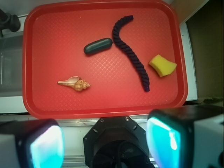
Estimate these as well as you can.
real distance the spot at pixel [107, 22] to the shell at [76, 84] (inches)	7.4
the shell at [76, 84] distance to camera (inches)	11.2
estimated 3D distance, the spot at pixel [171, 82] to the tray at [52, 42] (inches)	13.2
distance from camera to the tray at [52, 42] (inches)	11.9
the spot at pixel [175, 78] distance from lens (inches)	12.0
